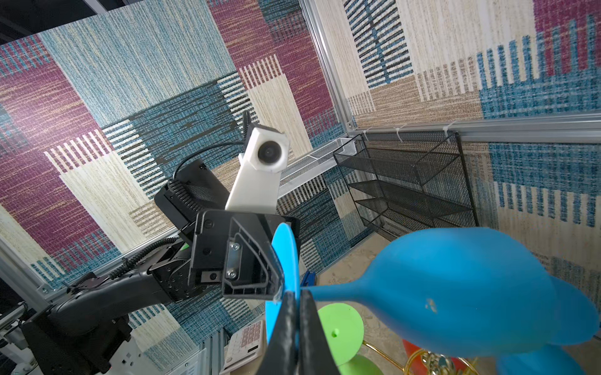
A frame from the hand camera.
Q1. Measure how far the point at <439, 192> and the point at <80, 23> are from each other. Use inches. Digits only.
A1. 39.6

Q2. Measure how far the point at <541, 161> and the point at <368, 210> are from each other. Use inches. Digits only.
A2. 21.0

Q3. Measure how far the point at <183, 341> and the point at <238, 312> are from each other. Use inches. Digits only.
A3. 7.6

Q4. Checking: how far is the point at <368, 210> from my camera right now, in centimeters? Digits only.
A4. 86.9

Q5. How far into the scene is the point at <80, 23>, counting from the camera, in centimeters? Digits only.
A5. 51.2

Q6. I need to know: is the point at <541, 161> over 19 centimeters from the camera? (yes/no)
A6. Yes

